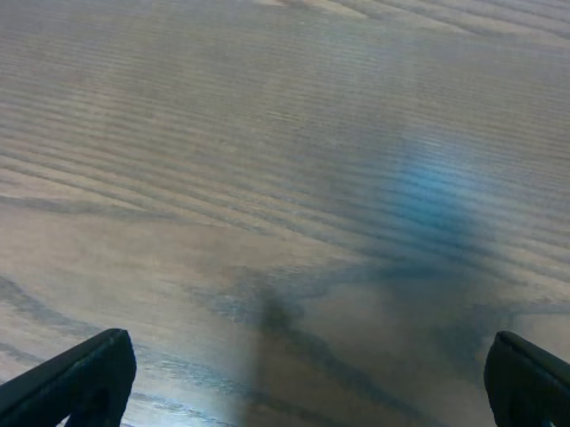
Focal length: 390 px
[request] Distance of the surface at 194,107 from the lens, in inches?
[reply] Roughly 9.8 inches from the viewpoint.
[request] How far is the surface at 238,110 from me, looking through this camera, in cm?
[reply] It's about 24.5 centimeters away.
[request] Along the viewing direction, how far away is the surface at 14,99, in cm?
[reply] Somewhere near 26.1 centimeters.
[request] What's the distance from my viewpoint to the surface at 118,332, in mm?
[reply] I'd estimate 92 millimeters.
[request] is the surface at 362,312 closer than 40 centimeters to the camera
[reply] Yes
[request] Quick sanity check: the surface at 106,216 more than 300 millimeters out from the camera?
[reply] No
